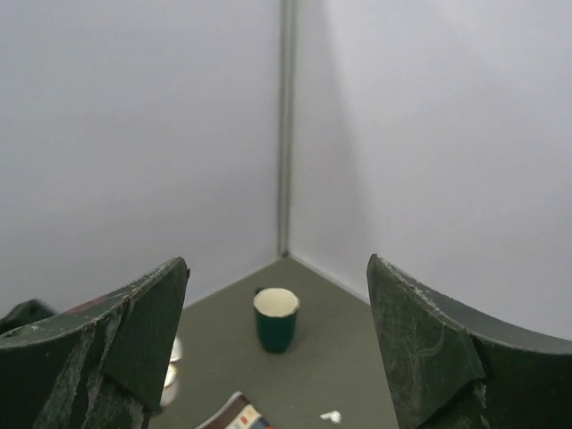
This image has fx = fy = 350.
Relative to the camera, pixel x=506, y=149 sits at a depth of 57.3 centimeters.
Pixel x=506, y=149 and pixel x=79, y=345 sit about 66.0 centimeters from each other.
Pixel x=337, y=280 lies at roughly 94.3 centimeters from the camera.
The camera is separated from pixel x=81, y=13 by 53.4 centimeters.
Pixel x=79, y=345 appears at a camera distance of 7.0 centimeters.
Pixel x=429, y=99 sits 63.9 centimeters from the camera.
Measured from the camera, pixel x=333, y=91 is 78.4 centimeters away.
